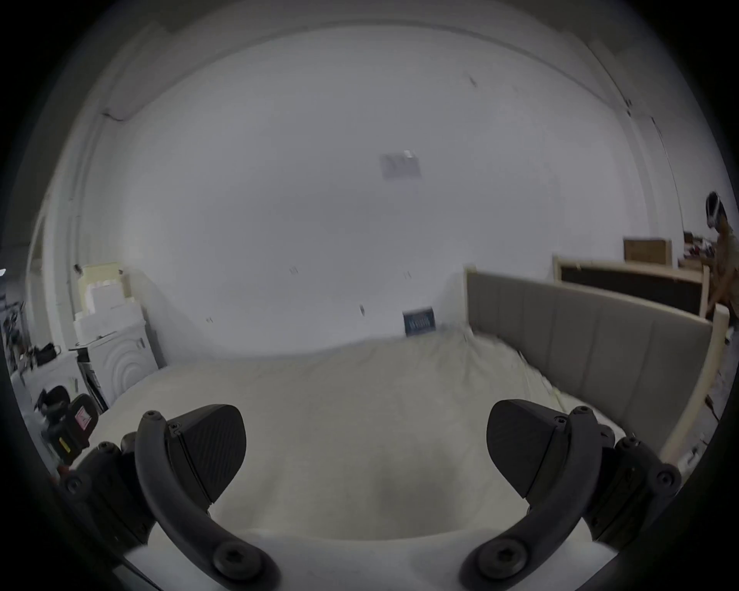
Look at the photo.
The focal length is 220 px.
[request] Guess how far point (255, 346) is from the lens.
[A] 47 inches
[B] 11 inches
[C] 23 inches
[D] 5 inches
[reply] [A] 47 inches
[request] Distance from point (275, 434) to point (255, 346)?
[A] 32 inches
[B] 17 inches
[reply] [A] 32 inches
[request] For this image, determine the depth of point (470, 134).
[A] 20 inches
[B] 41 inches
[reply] [B] 41 inches
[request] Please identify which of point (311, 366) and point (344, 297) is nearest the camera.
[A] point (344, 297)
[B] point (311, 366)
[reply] [B] point (311, 366)
